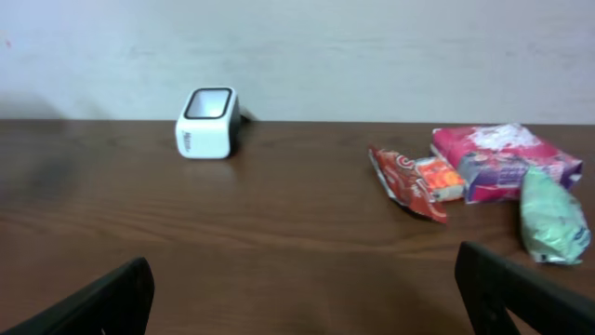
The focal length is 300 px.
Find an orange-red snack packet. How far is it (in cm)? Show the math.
Pixel: (408, 182)
Edges: (389, 196), (420, 176)
Size in the image = √((420 − 389)² + (196 − 176)²) = 37 px
True size ≈ 4.8 cm
Depth = focal length × true size ÷ size in the image = 300 × 4.8 ÷ 37 = 38.9 cm
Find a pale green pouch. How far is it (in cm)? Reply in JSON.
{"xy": [552, 216], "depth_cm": 28.3}
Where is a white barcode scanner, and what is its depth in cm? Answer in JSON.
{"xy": [206, 123], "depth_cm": 46.5}
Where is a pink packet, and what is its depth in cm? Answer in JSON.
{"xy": [503, 160], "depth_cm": 35.6}
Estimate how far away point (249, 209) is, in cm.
38.7
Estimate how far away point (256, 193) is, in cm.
41.8
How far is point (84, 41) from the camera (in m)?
0.580
